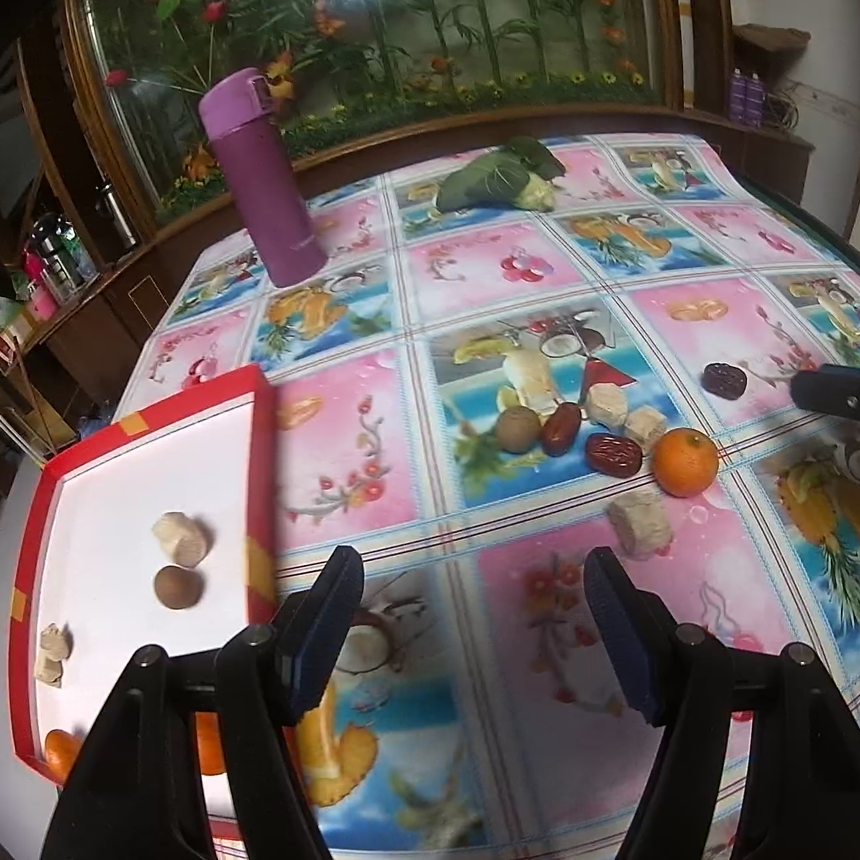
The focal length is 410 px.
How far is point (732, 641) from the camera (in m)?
0.128
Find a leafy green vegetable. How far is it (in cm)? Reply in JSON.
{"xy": [498, 175], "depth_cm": 34.2}
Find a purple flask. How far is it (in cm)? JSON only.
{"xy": [262, 179], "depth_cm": 26.1}
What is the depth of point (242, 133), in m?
0.218
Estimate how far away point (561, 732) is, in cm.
12.2
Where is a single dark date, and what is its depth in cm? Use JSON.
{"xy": [724, 380], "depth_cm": 18.9}
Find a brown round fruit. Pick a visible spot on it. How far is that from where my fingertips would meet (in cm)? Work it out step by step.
Where the fingertips would meet: pixel (473, 552), depth ≈ 13.1 cm
Brown round fruit: pixel (518, 429), depth ≈ 18.6 cm
Forward = object depth - fingertip depth = 18.6 - 13.1 = 5.5 cm
Right of the fingertips ≈ 2.0 cm
Down from the fingertips ≈ -4.2 cm
Total distance = √(forward² + right² + down²) = √(5.5² + 2.0² + (-4.2)²) = 7.2 cm
